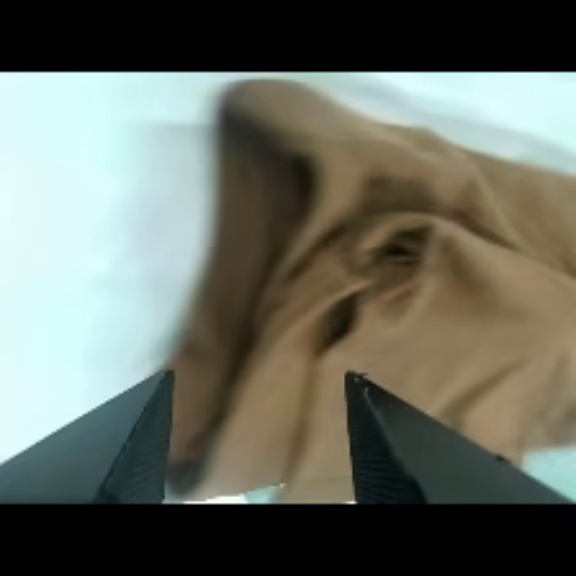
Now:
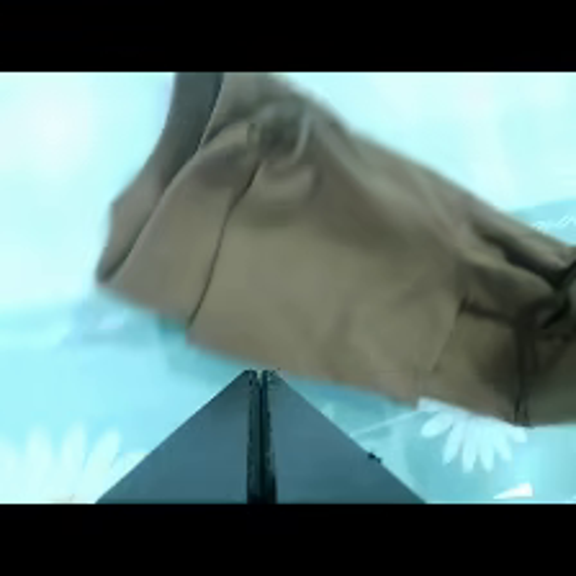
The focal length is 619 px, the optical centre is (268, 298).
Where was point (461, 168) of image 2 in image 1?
out of view
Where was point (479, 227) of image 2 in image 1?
out of view
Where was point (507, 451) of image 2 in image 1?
out of view
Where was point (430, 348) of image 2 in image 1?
out of view
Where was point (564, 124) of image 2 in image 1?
out of view
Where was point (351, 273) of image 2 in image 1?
out of view
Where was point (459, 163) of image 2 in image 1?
out of view
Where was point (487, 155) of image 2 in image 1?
out of view
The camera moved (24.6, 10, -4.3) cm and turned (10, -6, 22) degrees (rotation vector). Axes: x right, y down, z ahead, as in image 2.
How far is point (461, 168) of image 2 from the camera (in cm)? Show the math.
Same point in image 1: out of view, so can't triangulate
Depth by eye ~ 47.7 cm
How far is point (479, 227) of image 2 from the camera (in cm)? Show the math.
Same point in image 1: out of view, so can't triangulate
Depth by eye ~ 46.7 cm
